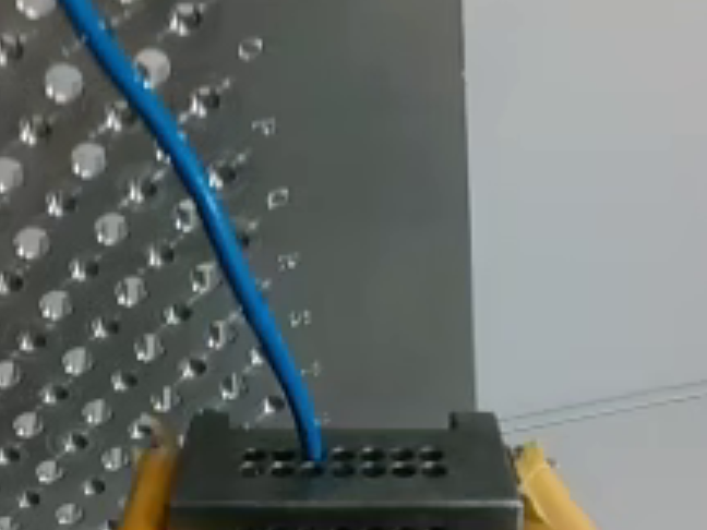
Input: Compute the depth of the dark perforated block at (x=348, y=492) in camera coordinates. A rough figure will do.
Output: ~12 centimeters.
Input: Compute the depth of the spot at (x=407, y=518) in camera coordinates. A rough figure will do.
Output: ~12 centimeters.
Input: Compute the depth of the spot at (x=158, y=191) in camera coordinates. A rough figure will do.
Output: ~24 centimeters.
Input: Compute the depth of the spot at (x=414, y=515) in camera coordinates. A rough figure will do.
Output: ~12 centimeters.
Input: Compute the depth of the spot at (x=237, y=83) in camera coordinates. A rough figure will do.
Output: ~23 centimeters.
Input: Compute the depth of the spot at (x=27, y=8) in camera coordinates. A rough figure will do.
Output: ~21 centimeters.
